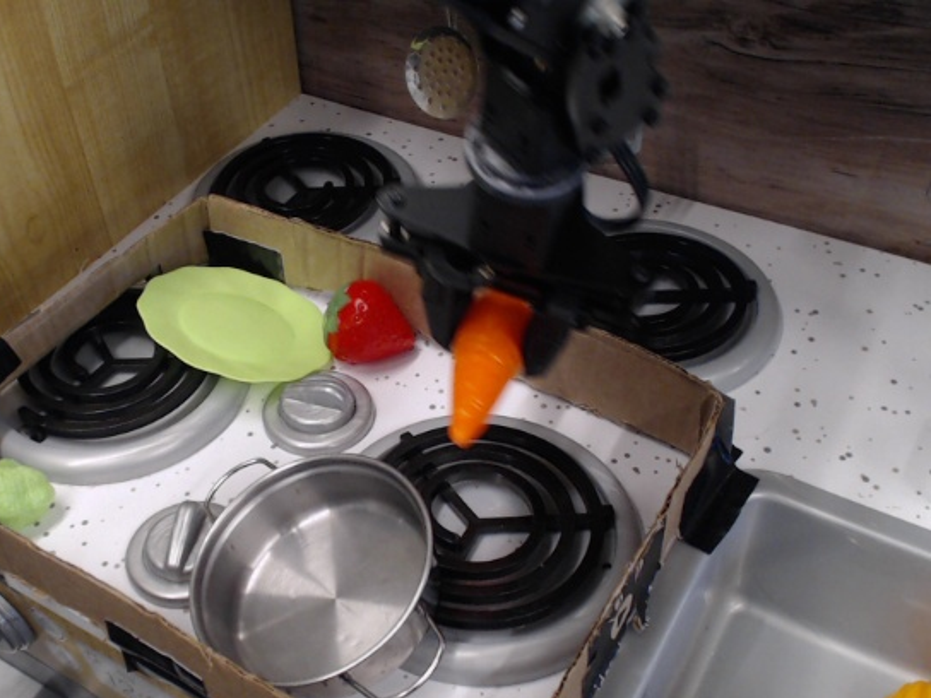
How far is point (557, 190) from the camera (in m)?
0.32
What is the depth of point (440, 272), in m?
0.38
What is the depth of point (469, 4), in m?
0.24
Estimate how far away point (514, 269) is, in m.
0.36
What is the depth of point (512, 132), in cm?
31.2
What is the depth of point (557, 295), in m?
0.37
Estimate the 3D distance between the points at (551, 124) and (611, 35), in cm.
3.4
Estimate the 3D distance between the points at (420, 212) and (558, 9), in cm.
12.8
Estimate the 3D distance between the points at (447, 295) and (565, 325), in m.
0.05
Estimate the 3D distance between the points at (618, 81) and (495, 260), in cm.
8.7
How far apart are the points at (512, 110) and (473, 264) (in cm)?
8.6
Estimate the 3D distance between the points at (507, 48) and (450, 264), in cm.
9.7
